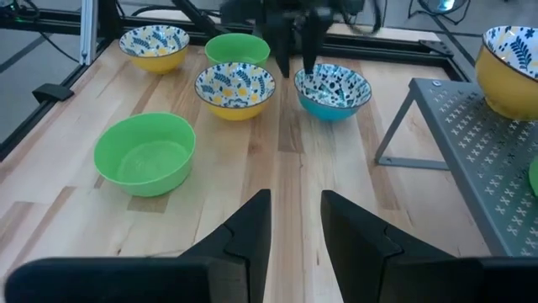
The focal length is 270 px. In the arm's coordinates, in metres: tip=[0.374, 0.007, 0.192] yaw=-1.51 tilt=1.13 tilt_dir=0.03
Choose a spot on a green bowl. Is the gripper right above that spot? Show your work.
Green bowl: pixel (145, 151)
Going straight down, the gripper lands: below the image
Offset right in the image ≈ -0.171 m
Offset up in the image ≈ 0.202 m
Image right, in the arm's axes = (cos(yaw), sin(yaw)) = (cos(-1.51), sin(-1.51)) = (0.061, -0.998)
Image up, in the arm's axes = (-sin(yaw), cos(yaw)) = (0.998, 0.061)
Move = offset right * image right + offset up * image up = -0.171 * (0.061, -0.998) + 0.202 * (0.998, 0.061) = (0.191, 0.183) m
Target = tip + move = (0.374, 0.007) + (0.191, 0.183) = (0.565, 0.190) m
Length of the move = sqrt(0.191^2 + 0.183^2) = 0.265 m
Lined up (within 0.02 m)? 0.265 >= 0.02, so no
